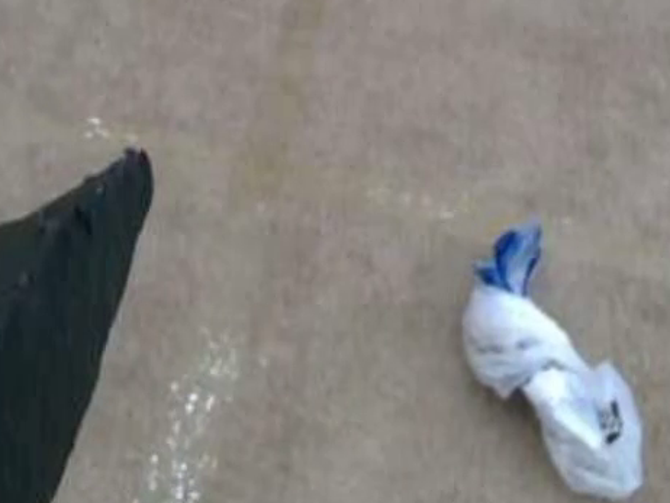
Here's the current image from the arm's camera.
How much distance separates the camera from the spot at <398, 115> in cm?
67.8 cm
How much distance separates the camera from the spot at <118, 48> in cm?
69.5 cm
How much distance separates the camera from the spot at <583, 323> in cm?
54.5 cm
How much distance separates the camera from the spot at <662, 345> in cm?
53.9 cm
